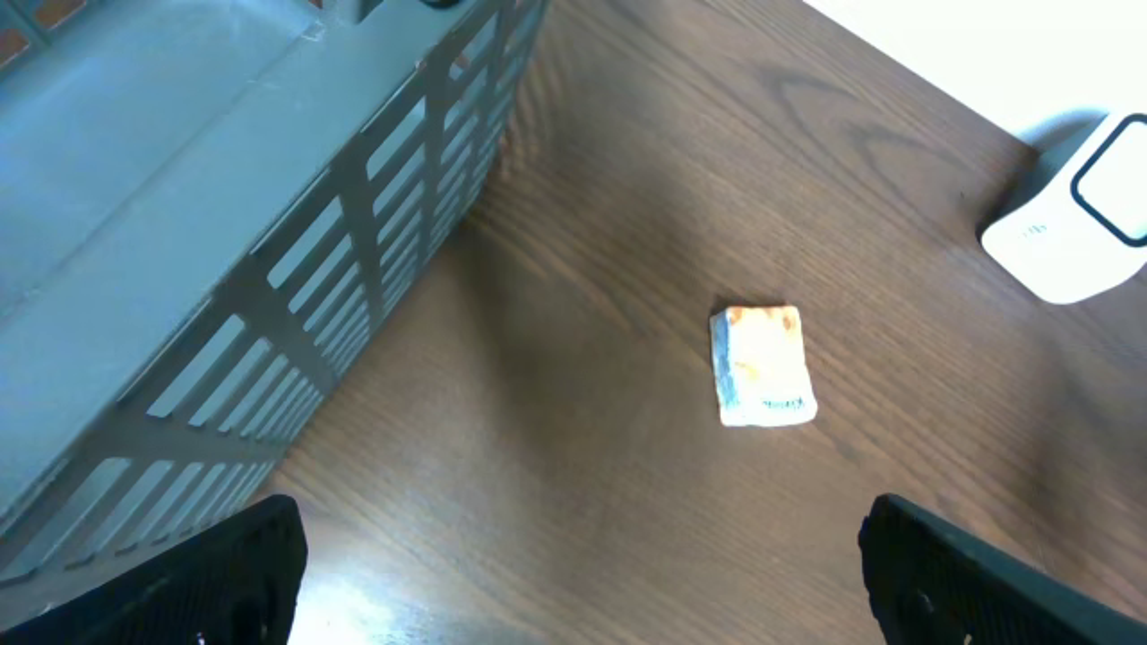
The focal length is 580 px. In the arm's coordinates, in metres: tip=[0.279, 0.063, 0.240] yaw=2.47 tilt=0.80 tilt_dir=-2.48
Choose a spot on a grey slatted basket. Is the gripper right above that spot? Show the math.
Grey slatted basket: at (189, 330)
Where the gripper would land: (469, 518)
Error right in the image ~ -0.073 m
Error up in the image ~ 0.037 m
Image right, in the arm's axes = (cos(yaw), sin(yaw)) = (cos(2.47), sin(2.47)) = (-0.783, 0.622)
Image up, in the arm's axes = (-sin(yaw), cos(yaw)) = (-0.622, -0.783)
Move = error right * image right + error up * image up = -0.073 * (-0.783, 0.622) + 0.037 * (-0.622, -0.783) = (0.034, -0.074) m
Goal = tip + move = (0.279, 0.063) + (0.034, -0.074) = (0.313, -0.011) m
Distance to move = sqrt(0.034**2 + (-0.074)**2) = 0.081 m
Lined up (within 0.02 m)? 0.081 >= 0.02, so no
